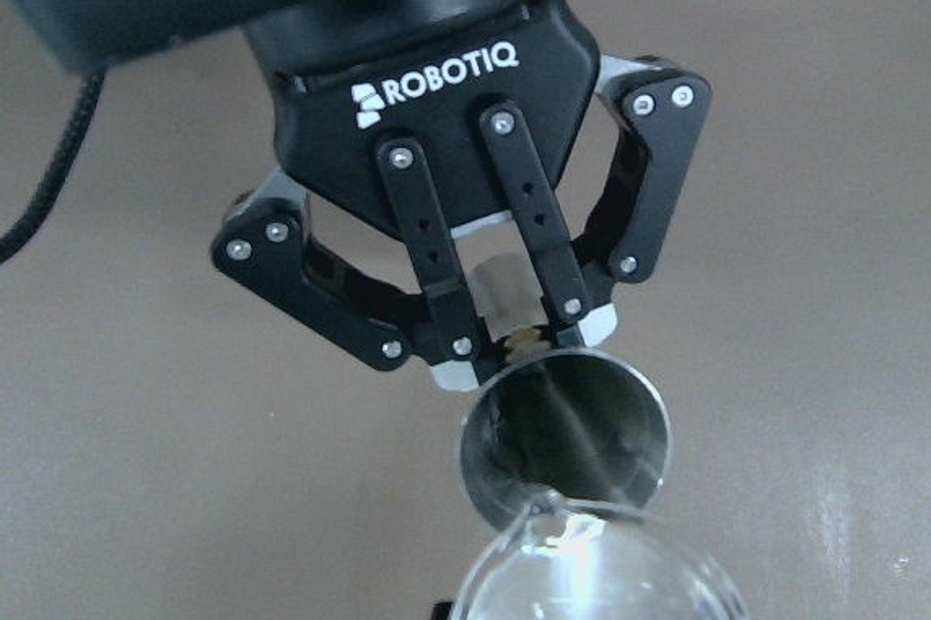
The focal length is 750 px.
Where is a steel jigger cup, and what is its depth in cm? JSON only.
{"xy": [570, 420], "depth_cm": 18.2}
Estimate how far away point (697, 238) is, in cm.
38.3
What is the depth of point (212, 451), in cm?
35.7
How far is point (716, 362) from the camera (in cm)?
38.0
